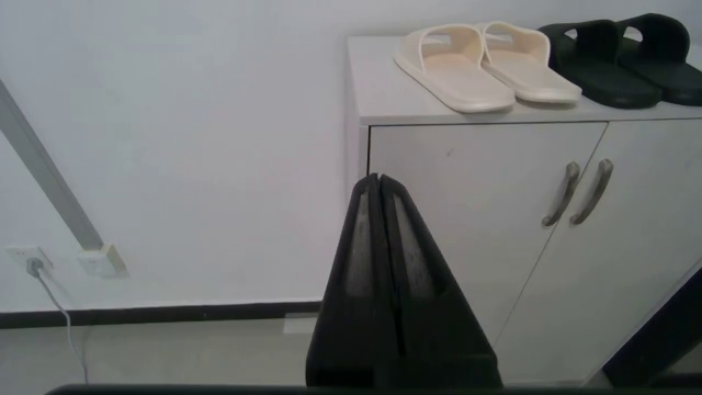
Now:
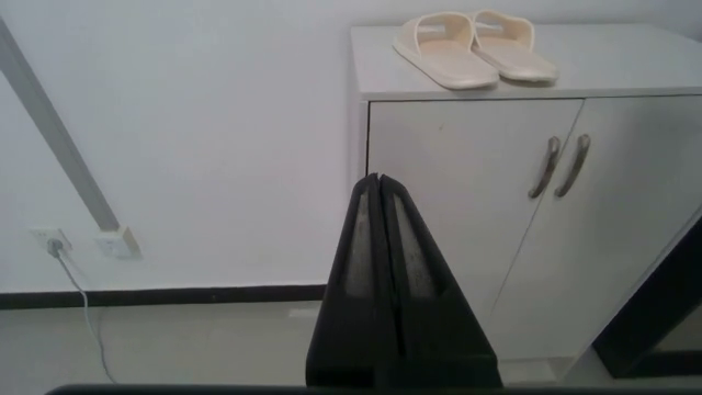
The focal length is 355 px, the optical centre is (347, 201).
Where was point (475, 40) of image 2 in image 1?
[485, 55]
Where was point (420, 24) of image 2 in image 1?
[425, 36]
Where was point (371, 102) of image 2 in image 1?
[372, 127]
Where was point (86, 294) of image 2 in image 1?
[68, 313]
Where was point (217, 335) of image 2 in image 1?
[208, 355]
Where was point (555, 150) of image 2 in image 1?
[574, 176]
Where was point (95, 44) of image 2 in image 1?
[71, 54]
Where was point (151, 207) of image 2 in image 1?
[137, 225]
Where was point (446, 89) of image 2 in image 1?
[456, 112]
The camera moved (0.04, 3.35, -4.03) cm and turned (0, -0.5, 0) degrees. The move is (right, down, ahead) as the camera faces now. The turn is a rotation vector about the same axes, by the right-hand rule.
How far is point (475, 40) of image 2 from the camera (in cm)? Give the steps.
Same point in image 1: (485, 55)
Lens distortion: small
Without the rotation = (485, 55) rotated by (0, 0.5, 0) degrees = (489, 54)
Shift in x = 489 - 475 = 14 px
Pixels from centre = 489 - 347 = 142 px
Depth = (focal length × move right - pixels from centre × move ahead) / shift = (355 × 0.04 - 142 × (-4.03)) / 14 = (14.2 - (-572.26)) / 14 = 586.46 / 14 = 41.9 cm
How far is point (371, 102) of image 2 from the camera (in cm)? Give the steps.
Same point in image 1: (372, 127)
Lens distortion: small
Without the rotation = (372, 127) rotated by (0, 0.5, 0) degrees = (375, 127)
Shift in y = 127 - 102 = 25 px
Pixels from centre = 127 - 201 = -74 px
Depth = (focal length × move down - pixels from centre × move ahead) / shift = (355 × 3.35 - (-74) × (-4.03)) / 25 = (1189.25 - 298.22) / 25 = 891.03 / 25 = 35.6 cm
